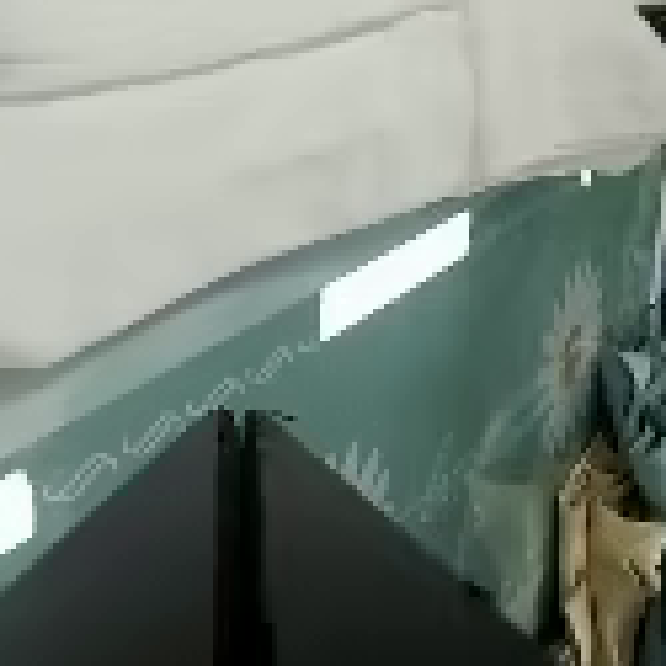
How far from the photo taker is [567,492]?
2.708 ft

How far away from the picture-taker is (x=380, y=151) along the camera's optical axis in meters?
0.49

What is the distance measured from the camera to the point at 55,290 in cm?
34.0

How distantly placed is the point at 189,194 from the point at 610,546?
519 millimetres

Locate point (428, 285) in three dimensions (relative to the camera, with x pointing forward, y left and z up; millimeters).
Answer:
(568, -42, 21)

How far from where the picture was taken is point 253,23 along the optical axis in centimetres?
39.8

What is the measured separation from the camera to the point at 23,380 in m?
0.34

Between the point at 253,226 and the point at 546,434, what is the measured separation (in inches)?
15.45

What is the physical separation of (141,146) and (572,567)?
55.4cm

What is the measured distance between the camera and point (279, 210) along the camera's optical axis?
17.09 inches

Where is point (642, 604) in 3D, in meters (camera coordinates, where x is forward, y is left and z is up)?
(0.848, -0.198, -0.175)

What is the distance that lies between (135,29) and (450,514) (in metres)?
0.36

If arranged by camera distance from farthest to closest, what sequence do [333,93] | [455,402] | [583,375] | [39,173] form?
[583,375], [455,402], [333,93], [39,173]

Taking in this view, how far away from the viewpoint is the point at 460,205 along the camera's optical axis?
0.59 metres

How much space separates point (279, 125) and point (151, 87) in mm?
71

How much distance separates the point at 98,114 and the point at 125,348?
0.07 m

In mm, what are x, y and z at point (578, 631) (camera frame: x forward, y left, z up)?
(840, -156, -190)

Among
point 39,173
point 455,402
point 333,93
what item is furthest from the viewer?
point 455,402

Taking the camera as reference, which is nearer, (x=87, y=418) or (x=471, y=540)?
(x=87, y=418)

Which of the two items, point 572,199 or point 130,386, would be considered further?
point 572,199

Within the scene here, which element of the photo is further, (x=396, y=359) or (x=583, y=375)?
(x=583, y=375)

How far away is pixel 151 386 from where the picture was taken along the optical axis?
0.39m

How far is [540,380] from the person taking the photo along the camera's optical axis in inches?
29.29
